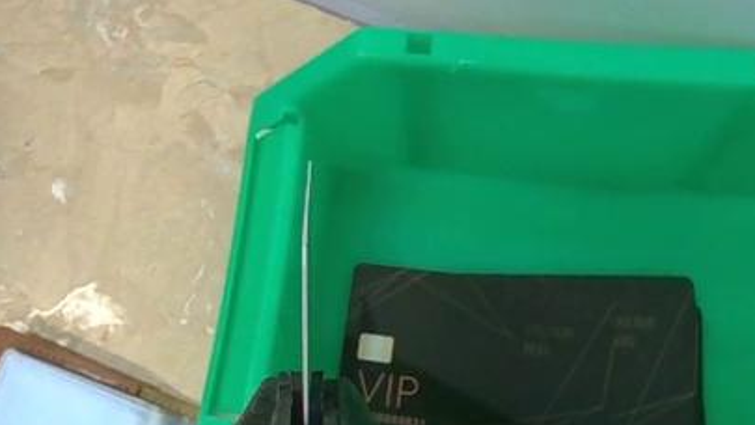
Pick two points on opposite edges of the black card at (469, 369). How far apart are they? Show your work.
Physical size ≈ 11.4 cm
Edges: (341, 365), (702, 378)
Size in pixels = √((702 - 341)² + (378 - 365)²) = 361 px
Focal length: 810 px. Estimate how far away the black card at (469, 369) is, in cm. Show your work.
Depth = focal length × physical size / size in pixels = 810 × 11.4 / 361 = 25.6 cm
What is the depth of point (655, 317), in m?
0.260
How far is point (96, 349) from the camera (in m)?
0.285
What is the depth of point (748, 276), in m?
0.263
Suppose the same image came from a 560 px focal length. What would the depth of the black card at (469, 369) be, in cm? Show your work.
Depth = focal length × physical size / size in pixels = 560 × 11.4 / 361 = 17.7 cm
